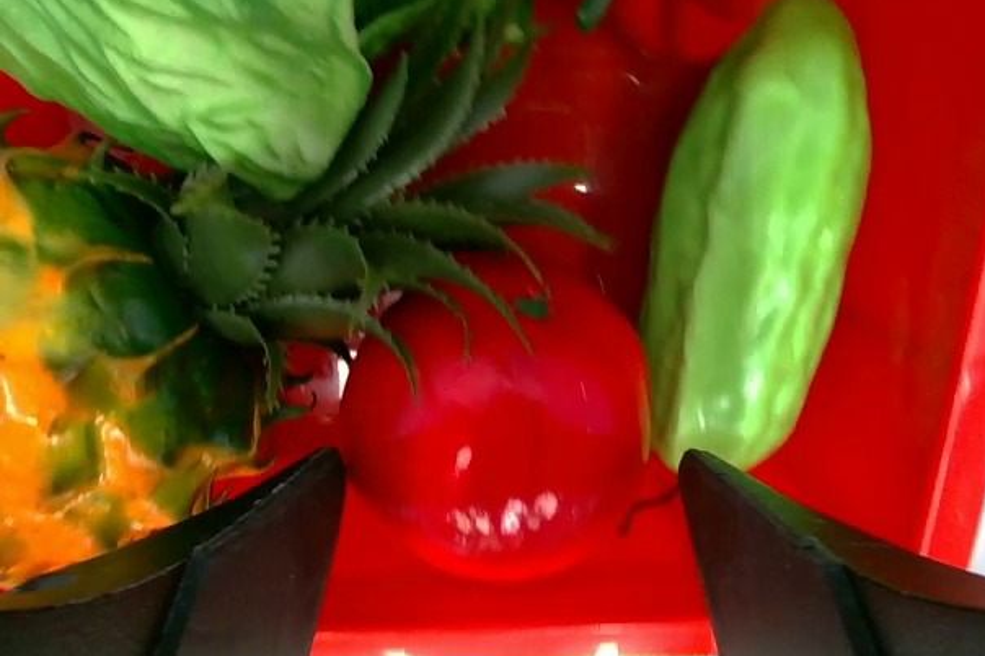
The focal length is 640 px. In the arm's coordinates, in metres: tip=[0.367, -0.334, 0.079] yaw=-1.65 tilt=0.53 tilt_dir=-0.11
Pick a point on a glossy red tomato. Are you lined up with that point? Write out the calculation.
Glossy red tomato: pixel (490, 447)
Going straight down, the gripper lands at: (516, 470)
Gap right in the picture ≈ -0.006 m
Gap up in the picture ≈ 0.011 m
Picture right, in the arm's axes = (cos(yaw), sin(yaw)) = (cos(-1.65), sin(-1.65)) = (-0.079, -0.997)
Picture up, in the arm's axes = (-sin(yaw), cos(yaw)) = (0.997, -0.079)
Move = gap right × picture right + gap up × picture up = -0.006 × (-0.079, -0.997) + 0.011 × (0.997, -0.079) = (0.011, 0.005) m
New position = tip + move = (0.367, -0.334) + (0.011, 0.005) = (0.378, -0.329) m
Distance to move = √(0.011² + 0.005²) = 0.012 m
Lined up (within 0.02 m)? 0.012 < 0.02, so yes
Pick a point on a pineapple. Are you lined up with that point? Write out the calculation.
Pineapple: pixel (98, 366)
Going straight down, the gripper lands at: (516, 470)
Gap right in the picture ≈ -0.079 m
Gap up in the picture ≈ 0.031 m
Picture right, in the arm's axes = (cos(yaw), sin(yaw)) = (cos(-1.65), sin(-1.65)) = (-0.079, -0.997)
Picture up, in the arm's axes = (-sin(yaw), cos(yaw)) = (0.997, -0.079)
Move = gap right × picture right + gap up × picture up = -0.079 × (-0.079, -0.997) + 0.031 × (0.997, -0.079) = (0.037, 0.076) m
New position = tip + move = (0.367, -0.334) + (0.037, 0.076) = (0.404, -0.258) m
Distance to move = √(0.037² + 0.076²) = 0.085 m
Lined up (within 0.02 m)? 0.085 ≥ 0.02, so no
